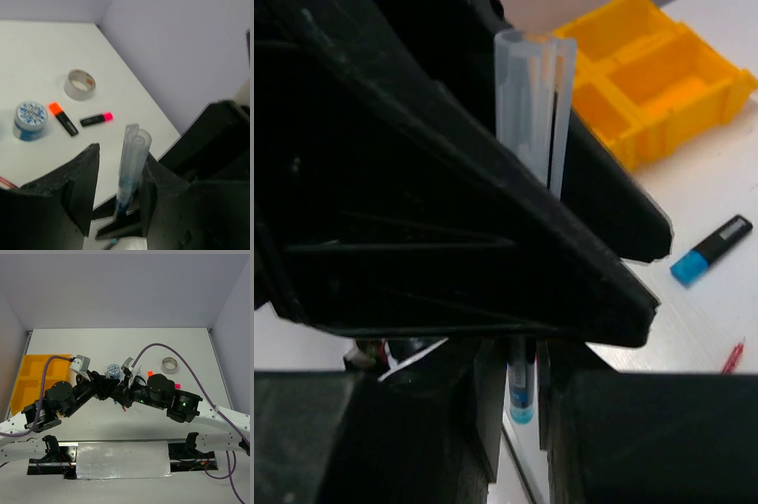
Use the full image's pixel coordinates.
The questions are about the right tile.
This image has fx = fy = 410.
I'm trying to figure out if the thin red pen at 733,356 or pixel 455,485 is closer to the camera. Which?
pixel 455,485
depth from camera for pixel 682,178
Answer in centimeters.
50.2 centimeters
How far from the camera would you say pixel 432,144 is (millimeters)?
75 millimeters
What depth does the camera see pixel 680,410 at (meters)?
0.032 meters
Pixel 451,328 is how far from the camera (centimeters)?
9.5 centimeters
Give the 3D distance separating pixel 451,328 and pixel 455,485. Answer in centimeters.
3.3 centimeters
